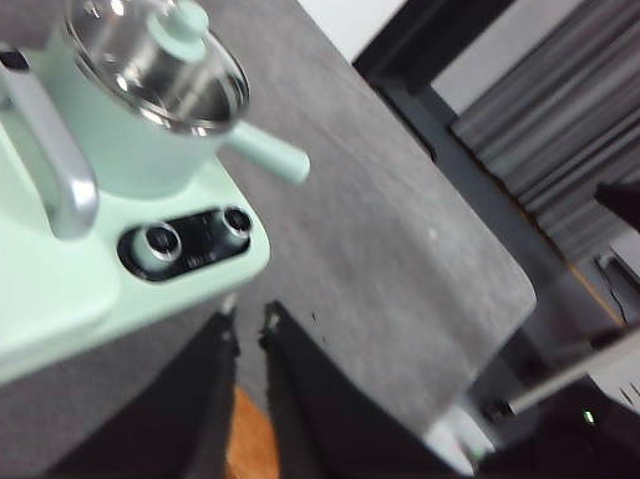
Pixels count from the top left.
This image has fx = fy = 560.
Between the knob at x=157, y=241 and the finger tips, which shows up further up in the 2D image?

the knob at x=157, y=241

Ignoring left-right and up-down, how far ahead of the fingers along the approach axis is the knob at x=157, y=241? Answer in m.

0.262

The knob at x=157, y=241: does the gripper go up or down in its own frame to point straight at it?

down

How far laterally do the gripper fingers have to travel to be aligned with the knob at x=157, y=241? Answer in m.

0.068 left

